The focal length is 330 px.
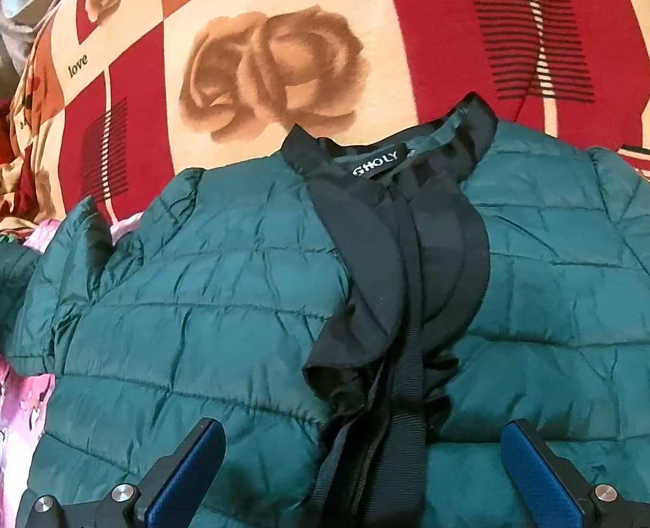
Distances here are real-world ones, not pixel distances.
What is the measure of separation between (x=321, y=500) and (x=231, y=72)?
35.9cm

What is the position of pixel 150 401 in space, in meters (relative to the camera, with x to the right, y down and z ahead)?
(-0.089, 0.064, 0.138)

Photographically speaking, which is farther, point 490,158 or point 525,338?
point 490,158

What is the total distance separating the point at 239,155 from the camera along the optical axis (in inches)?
12.41

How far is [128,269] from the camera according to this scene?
22.4 cm

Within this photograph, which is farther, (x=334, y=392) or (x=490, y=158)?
(x=490, y=158)

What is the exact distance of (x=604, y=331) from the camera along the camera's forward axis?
117mm

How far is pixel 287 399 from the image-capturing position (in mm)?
128

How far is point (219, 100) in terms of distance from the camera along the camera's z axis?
304mm

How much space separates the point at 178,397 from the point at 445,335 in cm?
12.8

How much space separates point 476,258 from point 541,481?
0.396ft

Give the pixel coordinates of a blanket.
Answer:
(269, 19)

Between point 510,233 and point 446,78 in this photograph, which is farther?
point 446,78

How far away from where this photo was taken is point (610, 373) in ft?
0.332

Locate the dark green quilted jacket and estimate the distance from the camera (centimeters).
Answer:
[227,334], 15.7 centimeters

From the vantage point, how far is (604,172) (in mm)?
175

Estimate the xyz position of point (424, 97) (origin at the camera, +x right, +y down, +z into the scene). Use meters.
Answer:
(0.080, -0.149, 0.253)

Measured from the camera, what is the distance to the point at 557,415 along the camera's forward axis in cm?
9.6

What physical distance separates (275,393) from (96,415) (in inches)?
4.49
